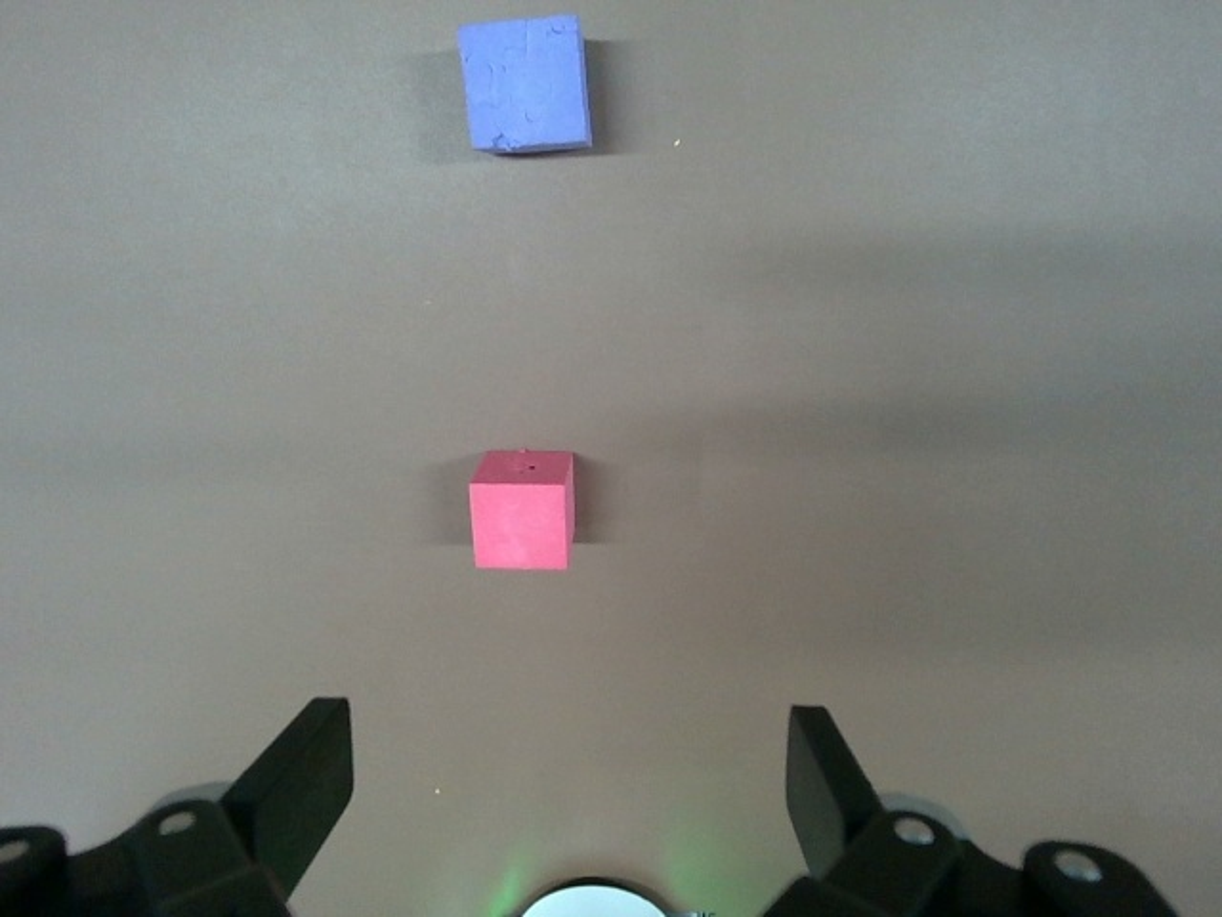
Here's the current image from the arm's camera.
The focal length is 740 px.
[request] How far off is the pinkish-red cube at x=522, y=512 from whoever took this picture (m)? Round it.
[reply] 0.46 m.
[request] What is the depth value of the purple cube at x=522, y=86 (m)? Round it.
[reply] 0.38 m.
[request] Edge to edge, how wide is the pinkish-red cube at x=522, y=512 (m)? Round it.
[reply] 0.07 m.
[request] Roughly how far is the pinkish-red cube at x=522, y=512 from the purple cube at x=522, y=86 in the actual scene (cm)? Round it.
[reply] 24 cm.
